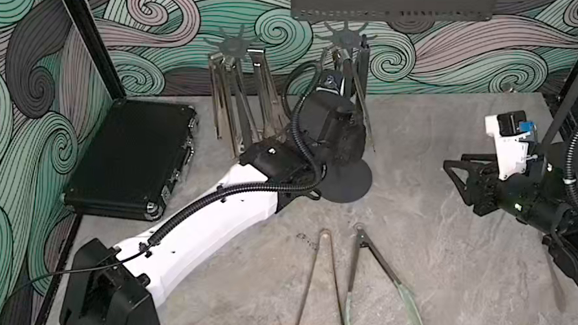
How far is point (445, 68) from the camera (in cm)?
122.2
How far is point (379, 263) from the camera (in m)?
0.933
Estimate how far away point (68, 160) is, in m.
1.041
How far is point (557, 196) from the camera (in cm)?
56.9
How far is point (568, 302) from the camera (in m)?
0.889
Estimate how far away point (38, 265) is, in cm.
93.5
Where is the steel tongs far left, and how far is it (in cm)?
(222, 64), 73.2 cm
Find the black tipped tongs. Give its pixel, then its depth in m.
(363, 52), 0.782 m
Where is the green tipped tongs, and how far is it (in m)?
(361, 238), 0.964 m
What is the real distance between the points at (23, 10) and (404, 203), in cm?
85.2
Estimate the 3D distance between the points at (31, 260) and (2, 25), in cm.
44.4
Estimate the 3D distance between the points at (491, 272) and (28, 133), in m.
0.941
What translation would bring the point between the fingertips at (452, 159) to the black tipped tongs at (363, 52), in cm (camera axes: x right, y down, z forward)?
-14.0, -17.7, 3.6
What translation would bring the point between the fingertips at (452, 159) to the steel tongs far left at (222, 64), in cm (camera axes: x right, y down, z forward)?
-36.3, -15.0, -1.5
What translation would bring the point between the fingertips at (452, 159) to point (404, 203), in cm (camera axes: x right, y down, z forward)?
-2.9, 11.0, 27.7
